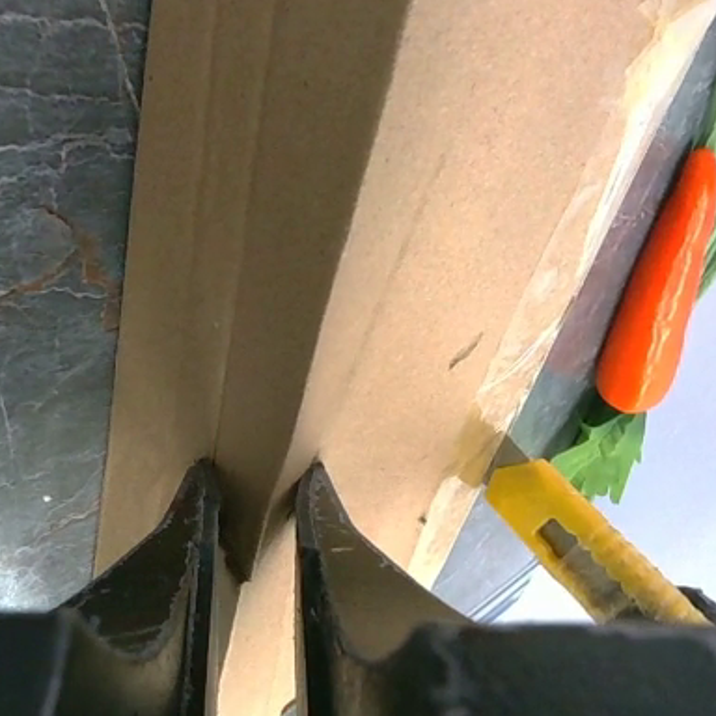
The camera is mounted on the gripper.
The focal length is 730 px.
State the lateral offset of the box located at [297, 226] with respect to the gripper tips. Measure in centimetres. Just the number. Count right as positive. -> 0.6
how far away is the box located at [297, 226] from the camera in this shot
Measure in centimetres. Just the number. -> 10.2
